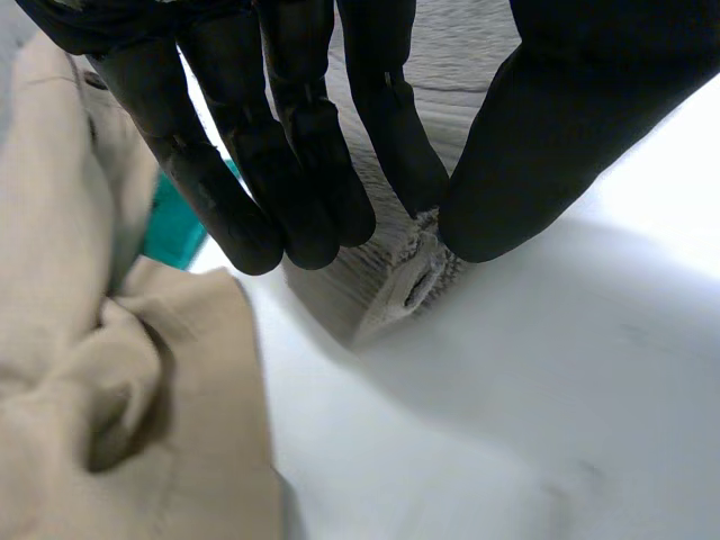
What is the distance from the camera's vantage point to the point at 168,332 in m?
0.20

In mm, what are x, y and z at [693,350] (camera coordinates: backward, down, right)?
(-102, 18, 77)

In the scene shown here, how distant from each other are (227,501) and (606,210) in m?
0.14

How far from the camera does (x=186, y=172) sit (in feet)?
0.39

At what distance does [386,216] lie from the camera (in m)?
0.18

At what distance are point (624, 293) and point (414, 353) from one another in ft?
0.20

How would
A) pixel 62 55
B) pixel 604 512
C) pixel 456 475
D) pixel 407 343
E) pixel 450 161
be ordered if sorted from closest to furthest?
pixel 604 512 < pixel 456 475 < pixel 407 343 < pixel 450 161 < pixel 62 55

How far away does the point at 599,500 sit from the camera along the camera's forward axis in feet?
0.32

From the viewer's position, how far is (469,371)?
128 millimetres

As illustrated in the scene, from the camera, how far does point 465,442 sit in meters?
0.12

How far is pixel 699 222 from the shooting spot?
113mm

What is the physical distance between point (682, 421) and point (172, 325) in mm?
187

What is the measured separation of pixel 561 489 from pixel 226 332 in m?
0.14

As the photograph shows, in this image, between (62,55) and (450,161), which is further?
(62,55)

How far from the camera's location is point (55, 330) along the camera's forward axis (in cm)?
19.8

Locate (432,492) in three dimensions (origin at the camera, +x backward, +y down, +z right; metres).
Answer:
(-0.119, 0.059, 0.019)

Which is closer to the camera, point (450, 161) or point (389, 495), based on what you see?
point (389, 495)

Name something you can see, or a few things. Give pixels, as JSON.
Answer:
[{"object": "towel", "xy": [395, 280]}]
